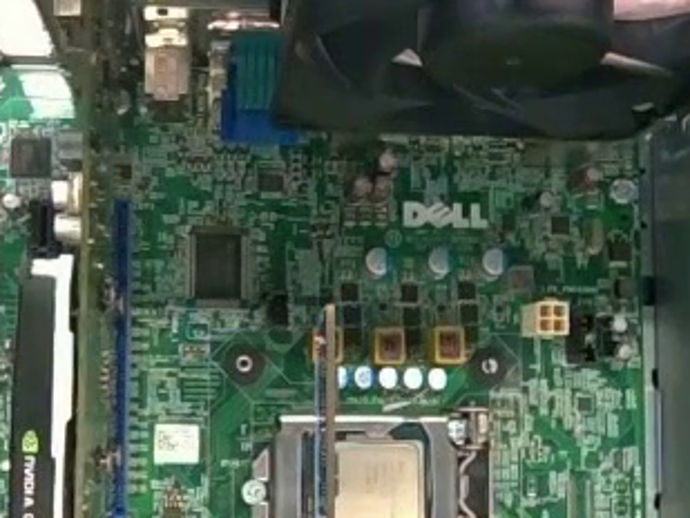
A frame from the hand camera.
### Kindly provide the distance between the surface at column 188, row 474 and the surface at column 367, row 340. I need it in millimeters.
About 67 mm, straight-line.

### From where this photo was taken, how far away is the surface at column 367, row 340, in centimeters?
It's about 26.7 cm away.

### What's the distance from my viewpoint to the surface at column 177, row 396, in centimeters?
It's roughly 25.8 cm from the lens.

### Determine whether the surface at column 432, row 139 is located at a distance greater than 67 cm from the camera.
No

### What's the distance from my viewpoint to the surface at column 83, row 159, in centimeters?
Around 19.1 cm.

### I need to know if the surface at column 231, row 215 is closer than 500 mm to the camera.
Yes

